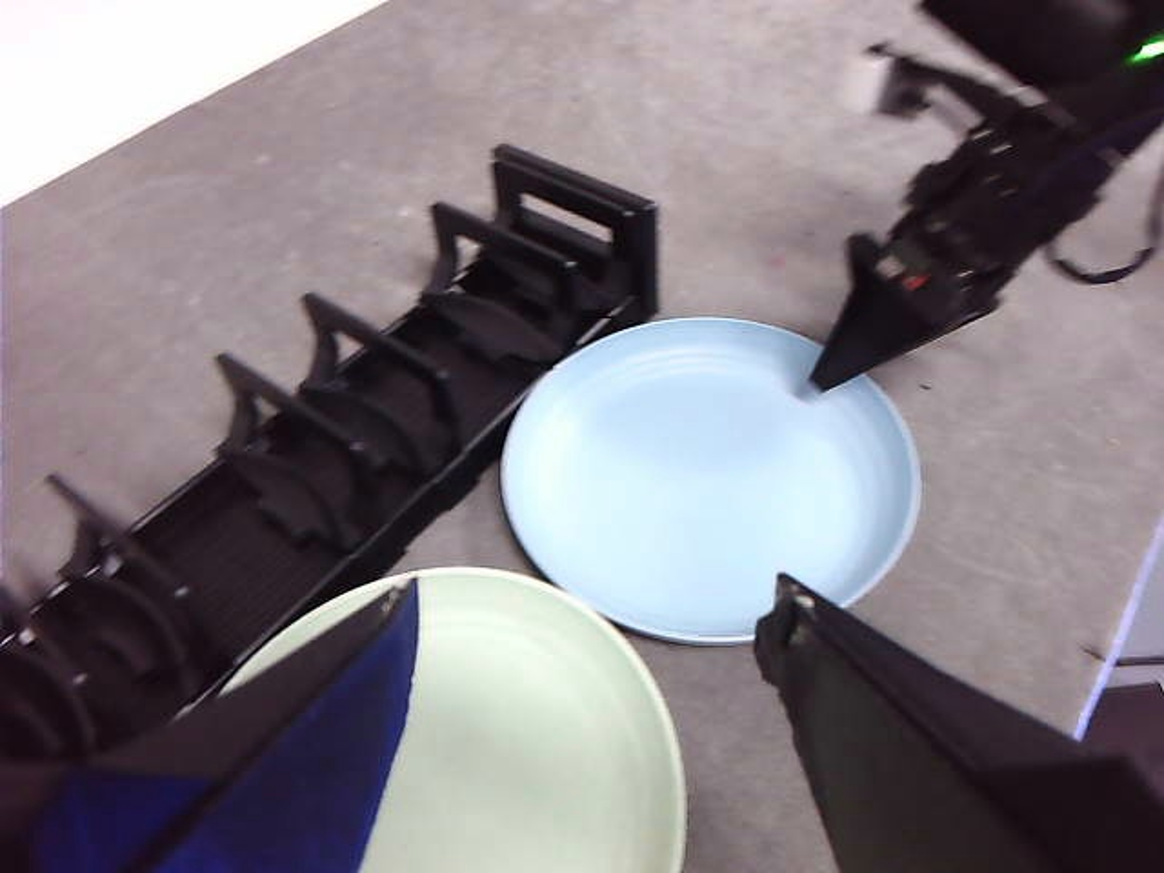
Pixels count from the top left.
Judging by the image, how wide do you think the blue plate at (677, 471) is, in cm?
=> roughly 20.4 centimeters
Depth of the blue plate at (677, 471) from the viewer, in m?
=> roughly 0.432 meters
